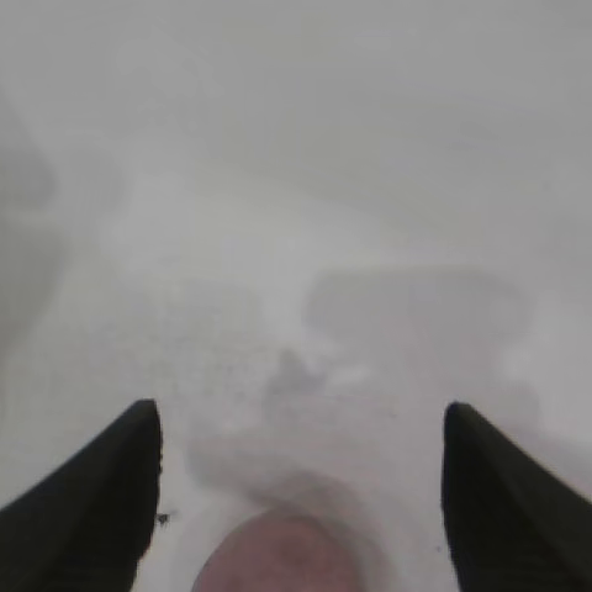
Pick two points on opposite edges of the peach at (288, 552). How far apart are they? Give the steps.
True span: about 5.1 cm
Edge pixels: (213, 552), (353, 552)
Apparent span = 353 - 213 = 140 px
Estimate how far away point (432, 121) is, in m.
0.25
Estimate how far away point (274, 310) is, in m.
0.25
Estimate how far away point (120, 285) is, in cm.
26.3
